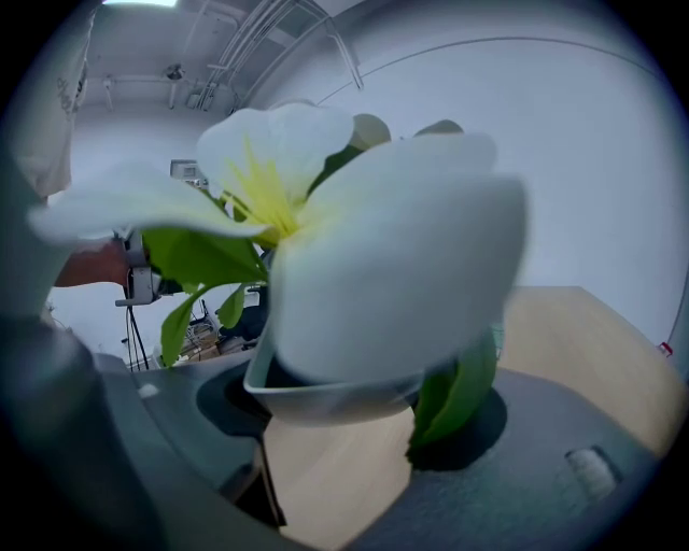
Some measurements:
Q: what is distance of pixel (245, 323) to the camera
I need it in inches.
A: 44.7 in
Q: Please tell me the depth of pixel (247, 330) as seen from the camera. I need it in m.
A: 1.129 m
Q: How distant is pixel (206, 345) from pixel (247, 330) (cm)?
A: 80.7 cm
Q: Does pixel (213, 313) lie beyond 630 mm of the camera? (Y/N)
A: Y
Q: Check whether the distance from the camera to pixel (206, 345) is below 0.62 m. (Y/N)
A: N
